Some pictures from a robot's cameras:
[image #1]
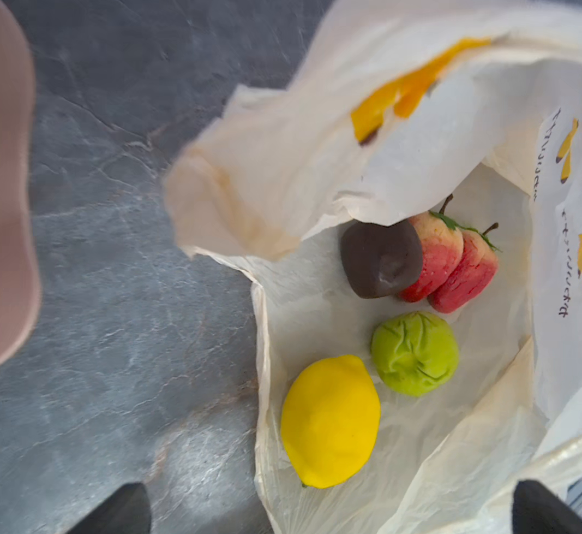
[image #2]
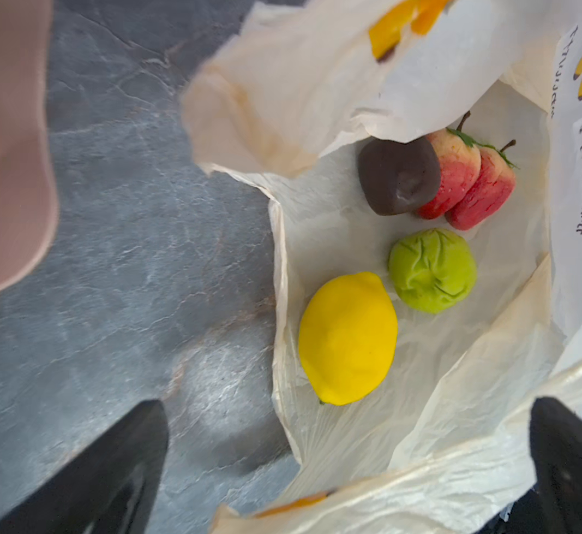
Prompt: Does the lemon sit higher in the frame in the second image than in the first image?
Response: Yes

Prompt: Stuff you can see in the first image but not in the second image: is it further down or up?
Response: Up

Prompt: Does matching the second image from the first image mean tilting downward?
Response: Yes

